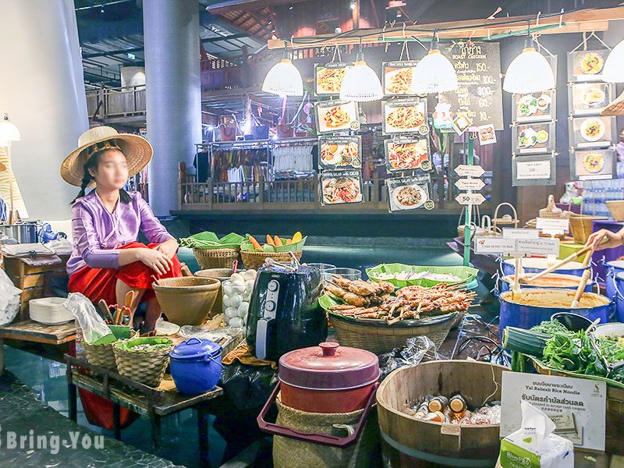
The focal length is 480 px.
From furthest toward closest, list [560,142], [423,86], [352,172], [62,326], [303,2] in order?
1. [303,2]
2. [560,142]
3. [352,172]
4. [423,86]
5. [62,326]

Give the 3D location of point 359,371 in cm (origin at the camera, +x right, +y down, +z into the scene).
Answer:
(17, 51, 176)

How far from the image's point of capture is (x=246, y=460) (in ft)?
7.35

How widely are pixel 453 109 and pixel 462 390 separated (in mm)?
4216

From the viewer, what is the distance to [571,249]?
4.07 meters

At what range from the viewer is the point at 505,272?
9.30ft

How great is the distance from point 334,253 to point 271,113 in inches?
419

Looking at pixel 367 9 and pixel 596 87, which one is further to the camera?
pixel 367 9

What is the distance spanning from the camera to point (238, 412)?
233 centimetres

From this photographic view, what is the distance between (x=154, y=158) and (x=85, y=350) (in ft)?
37.0

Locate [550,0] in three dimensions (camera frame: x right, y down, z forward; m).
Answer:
(3.80, -3.73, 7.49)

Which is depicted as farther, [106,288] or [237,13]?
[237,13]

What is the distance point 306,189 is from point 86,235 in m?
8.62

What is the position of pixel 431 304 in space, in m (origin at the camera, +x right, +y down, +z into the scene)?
(0.62, 0.36, 2.43)

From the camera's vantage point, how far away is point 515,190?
8089 mm

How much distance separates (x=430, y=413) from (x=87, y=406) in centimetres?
219

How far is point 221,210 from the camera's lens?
41.1ft

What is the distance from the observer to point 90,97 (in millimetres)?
17621

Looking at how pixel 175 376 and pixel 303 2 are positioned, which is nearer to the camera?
pixel 175 376

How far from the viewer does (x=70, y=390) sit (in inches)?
109

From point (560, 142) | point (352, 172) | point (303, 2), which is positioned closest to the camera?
point (352, 172)

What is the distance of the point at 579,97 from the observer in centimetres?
520

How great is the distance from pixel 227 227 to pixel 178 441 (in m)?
10.2
